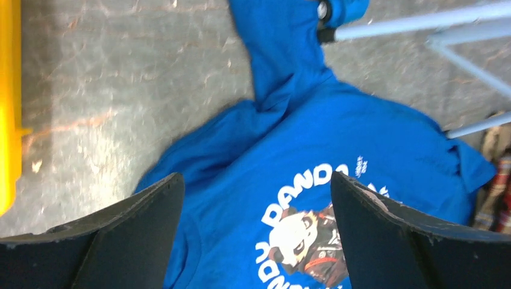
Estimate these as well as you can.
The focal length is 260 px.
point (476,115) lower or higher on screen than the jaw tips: higher
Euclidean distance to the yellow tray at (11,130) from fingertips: 0.186 metres
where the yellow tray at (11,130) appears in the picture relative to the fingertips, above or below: above
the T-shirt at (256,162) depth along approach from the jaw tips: 0.101 metres
